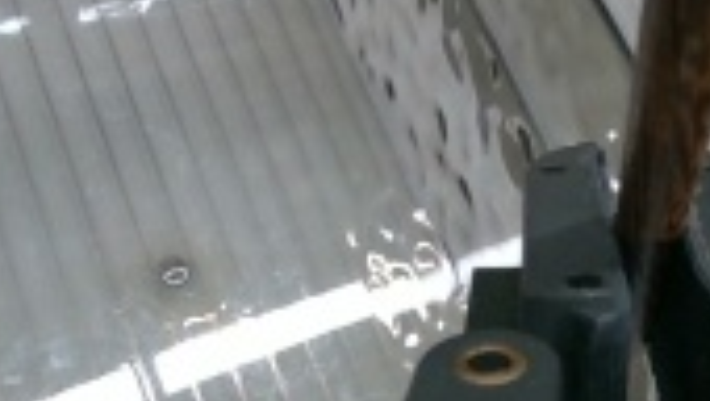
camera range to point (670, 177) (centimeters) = 7.5
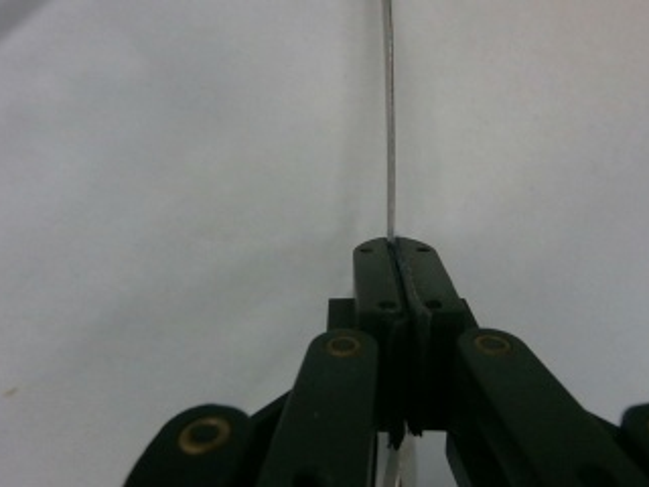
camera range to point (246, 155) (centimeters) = 12.4
